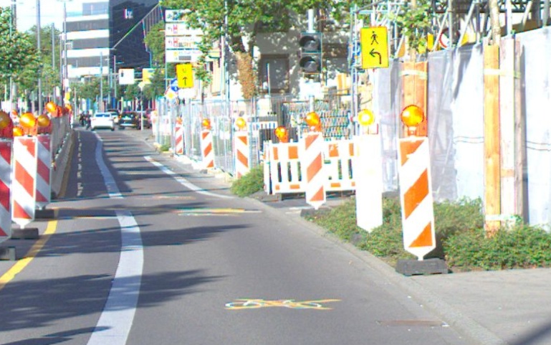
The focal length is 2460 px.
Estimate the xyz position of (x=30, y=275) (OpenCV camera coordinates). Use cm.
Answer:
(-226, 94, 2261)

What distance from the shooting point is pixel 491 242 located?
922 inches

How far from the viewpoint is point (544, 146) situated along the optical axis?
2539cm

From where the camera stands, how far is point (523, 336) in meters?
16.2

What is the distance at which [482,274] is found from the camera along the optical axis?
71.9 feet

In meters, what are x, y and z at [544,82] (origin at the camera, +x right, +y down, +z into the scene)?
(2.79, -0.92, 25.46)

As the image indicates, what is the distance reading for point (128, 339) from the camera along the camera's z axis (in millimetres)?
16472

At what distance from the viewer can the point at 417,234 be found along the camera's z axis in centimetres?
2587

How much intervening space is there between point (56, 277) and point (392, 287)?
3.23m

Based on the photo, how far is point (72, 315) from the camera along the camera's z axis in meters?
18.3

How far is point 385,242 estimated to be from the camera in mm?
27816

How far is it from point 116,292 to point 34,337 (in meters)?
4.18

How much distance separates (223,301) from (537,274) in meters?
3.35

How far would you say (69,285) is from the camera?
71.1 ft

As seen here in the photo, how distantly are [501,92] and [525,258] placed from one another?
20.0 feet

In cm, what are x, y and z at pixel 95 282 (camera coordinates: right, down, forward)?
(-160, 97, 2180)
